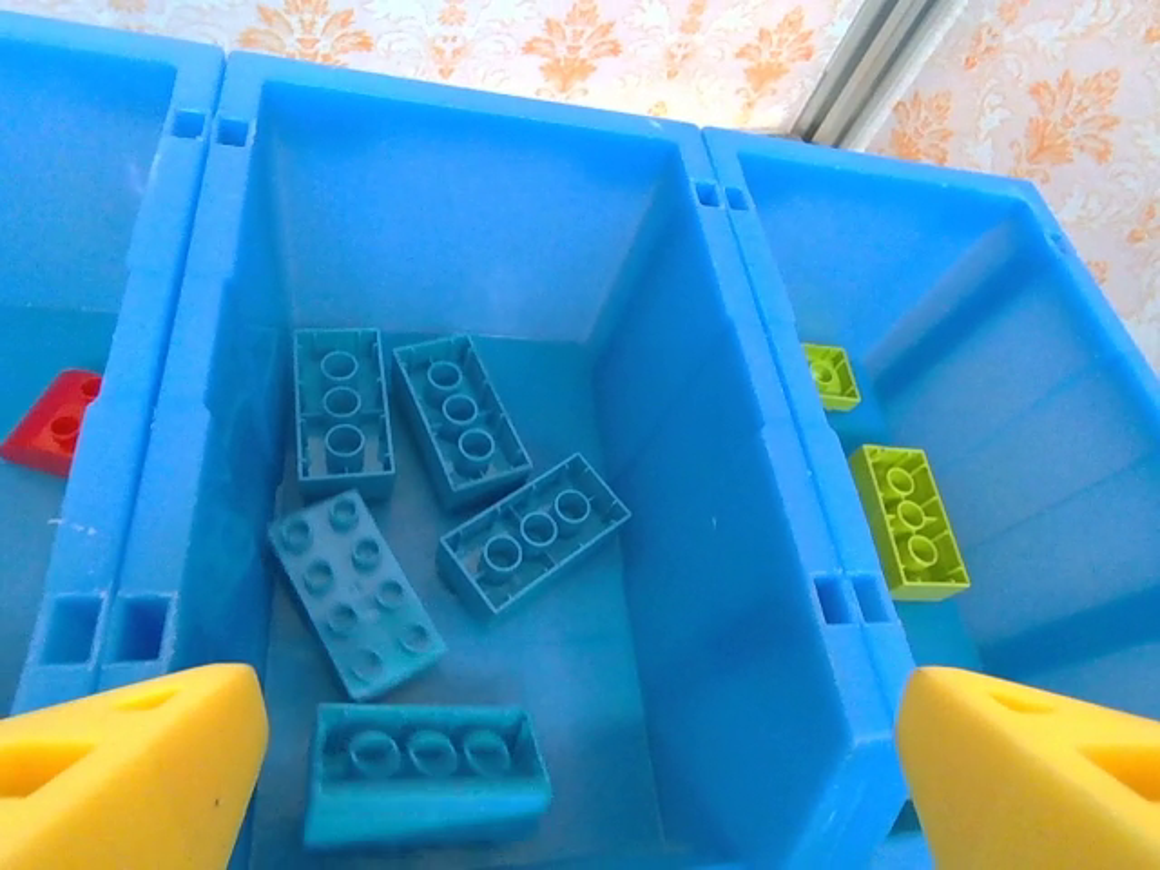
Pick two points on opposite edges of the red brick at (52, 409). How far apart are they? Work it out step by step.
True size ≈ 3.4 cm
Endpoints: (31, 467), (67, 370)
Size in pixels = √((67 − 31)² + (467 − 370)²) = 103 px
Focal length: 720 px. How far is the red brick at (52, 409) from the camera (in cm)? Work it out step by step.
Distance from the camera = focal length × true size ÷ size in pixels = 720 × 3.4 ÷ 103 = 23.8 cm
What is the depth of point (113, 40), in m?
0.197
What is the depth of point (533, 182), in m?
0.247
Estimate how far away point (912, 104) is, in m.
0.463
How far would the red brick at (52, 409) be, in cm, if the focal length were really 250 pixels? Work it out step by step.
Distance from the camera = focal length × true size ÷ size in pixels = 250 × 3.4 ÷ 103 = 8.3 cm
